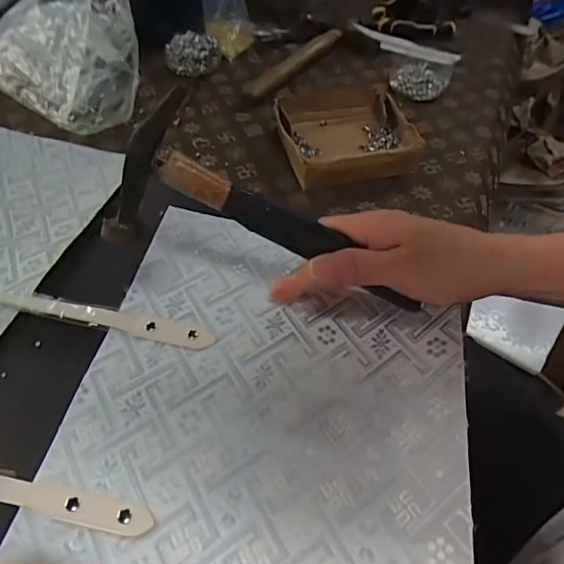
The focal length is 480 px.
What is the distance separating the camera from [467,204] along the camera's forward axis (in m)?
0.488

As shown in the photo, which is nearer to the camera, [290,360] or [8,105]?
[290,360]

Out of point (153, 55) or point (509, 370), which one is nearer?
point (153, 55)

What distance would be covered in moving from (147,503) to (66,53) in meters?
0.478

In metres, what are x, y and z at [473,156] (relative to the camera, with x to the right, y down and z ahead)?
(0.217, -0.142, 0.541)

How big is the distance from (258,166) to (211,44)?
0.230 m

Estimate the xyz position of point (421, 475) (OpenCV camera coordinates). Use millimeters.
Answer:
(89, 125, 306)

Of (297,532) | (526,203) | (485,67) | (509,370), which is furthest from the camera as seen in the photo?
(526,203)

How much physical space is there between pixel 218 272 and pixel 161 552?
0.214 meters

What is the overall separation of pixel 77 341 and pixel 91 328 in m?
0.015

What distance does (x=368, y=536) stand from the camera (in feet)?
0.944

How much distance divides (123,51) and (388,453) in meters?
0.548

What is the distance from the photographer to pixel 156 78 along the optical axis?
2.061 feet

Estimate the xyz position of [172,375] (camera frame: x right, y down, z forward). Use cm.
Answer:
(-8.0, 6.9, 35.1)

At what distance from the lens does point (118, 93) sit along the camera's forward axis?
581mm

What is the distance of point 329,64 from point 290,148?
0.226m

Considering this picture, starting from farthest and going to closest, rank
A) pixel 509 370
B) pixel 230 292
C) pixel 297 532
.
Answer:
pixel 509 370
pixel 230 292
pixel 297 532

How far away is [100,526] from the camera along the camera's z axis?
285 mm

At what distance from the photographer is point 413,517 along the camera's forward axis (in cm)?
29.1

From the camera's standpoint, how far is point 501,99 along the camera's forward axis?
0.629m

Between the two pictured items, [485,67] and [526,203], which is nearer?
[485,67]

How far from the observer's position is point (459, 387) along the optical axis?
334 mm

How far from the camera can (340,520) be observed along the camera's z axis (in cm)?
29.5
